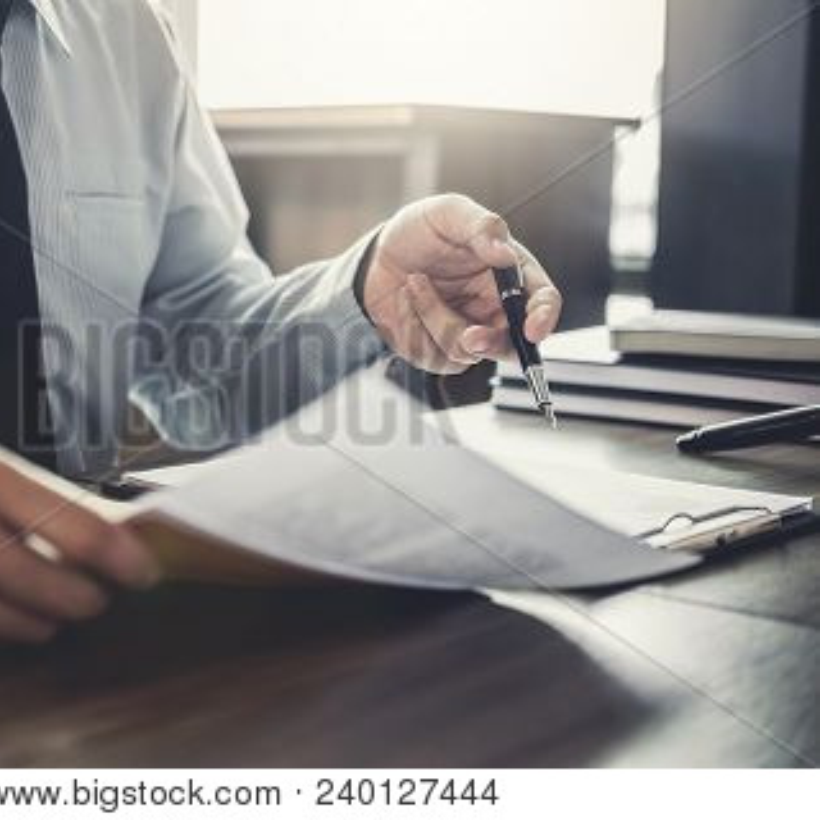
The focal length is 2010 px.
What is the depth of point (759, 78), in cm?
161.7
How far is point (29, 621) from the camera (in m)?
0.85
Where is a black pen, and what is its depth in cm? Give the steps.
Location: (521, 342)
Edge pixels: (503, 267), (554, 429)
Span in the image = sqrt((554 - 503)^2 + (429 - 267)^2) = 170 px
Actual span: about 10.3 cm
Distance from the camera = focal length * actual span / span in the image = 2010 * 10.3 / 170 = 121.8 cm
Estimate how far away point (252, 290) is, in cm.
156.0
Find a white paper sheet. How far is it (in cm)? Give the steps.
Location: (398, 506)
Edge pixels: (152, 495), (695, 562)
Span in the image = sqrt((695 - 152)^2 + (562 - 495)^2) = 547 px
Actual span: about 25.2 cm
Distance from the camera = focal length * actual span / span in the image = 2010 * 25.2 / 547 = 92.6 cm
